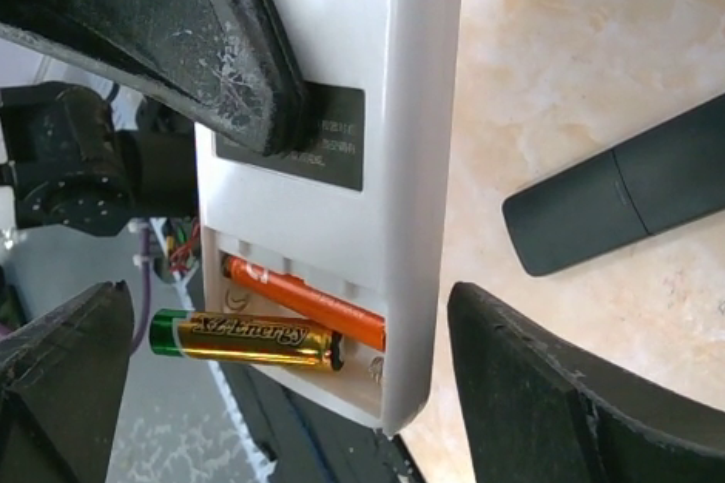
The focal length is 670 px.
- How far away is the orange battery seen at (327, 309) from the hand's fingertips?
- around 2 centimeters
